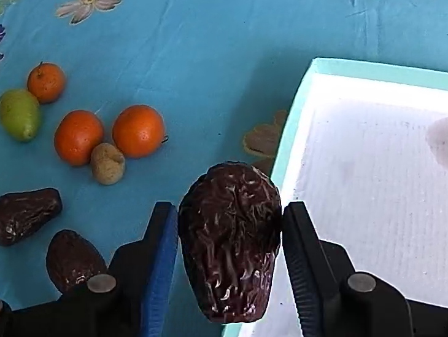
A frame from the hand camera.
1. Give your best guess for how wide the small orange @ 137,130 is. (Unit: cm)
Approx. 3.6 cm.
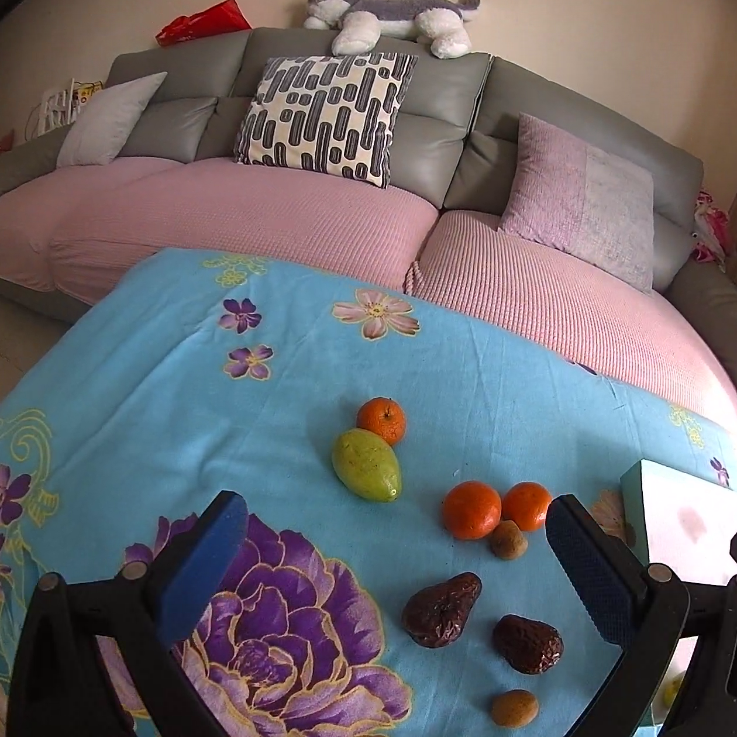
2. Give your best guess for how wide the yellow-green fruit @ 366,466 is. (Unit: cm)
Approx. 3.7 cm.
